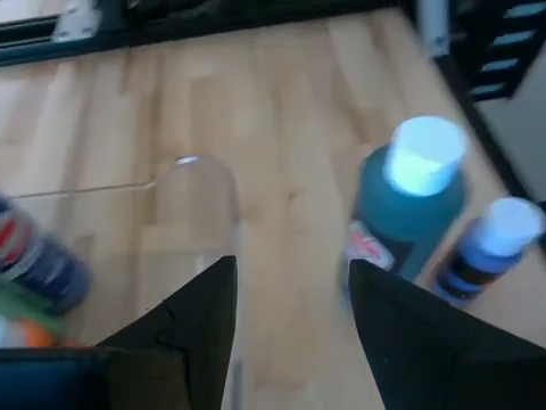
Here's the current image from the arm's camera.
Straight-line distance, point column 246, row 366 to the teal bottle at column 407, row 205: 6.6 in.
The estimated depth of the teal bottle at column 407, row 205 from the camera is 6.4 in.
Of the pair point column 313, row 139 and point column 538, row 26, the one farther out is point column 538, row 26.
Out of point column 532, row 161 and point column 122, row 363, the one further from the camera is point column 532, row 161.
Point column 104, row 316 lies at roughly 11.2 in from the camera.
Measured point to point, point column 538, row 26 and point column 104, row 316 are 25.3 in apart.
